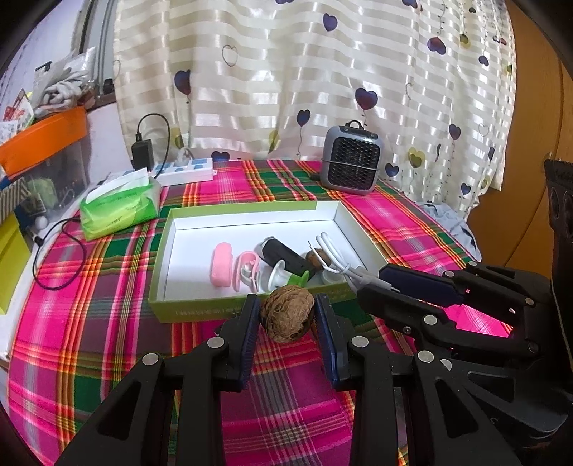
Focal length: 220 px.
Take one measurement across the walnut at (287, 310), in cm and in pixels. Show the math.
Real span ≈ 3.0 cm
Endpoints: (287, 285), (287, 342)
Apparent span = 342 - 285 = 57 px
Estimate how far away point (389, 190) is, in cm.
49.6
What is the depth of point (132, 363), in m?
0.14
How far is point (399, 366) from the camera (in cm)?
6.5
